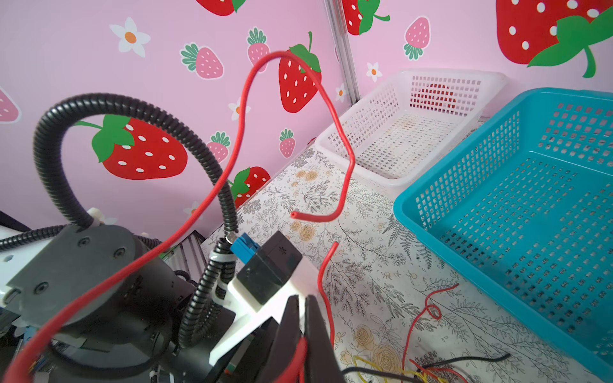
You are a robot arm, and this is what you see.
Report the depth value at pixel (x=443, y=317). 31.0 cm
depth check: pixel (x=167, y=67) vs pixel (x=397, y=65), which is farther Pixel (x=397, y=65)
Check whether the distance from the camera to pixel (x=363, y=120) exceeds 100 cm. True or false? False
What's the camera's distance to pixel (x=462, y=61)? 50.8 cm
What's the z-distance of pixel (x=156, y=87) from the camera? 49.3 cm
If you stretched a string from pixel (x=167, y=67) straight to pixel (x=363, y=120), how long would it be? 49.4 cm
Estimate the camera's range to pixel (x=102, y=163). 48.8 cm
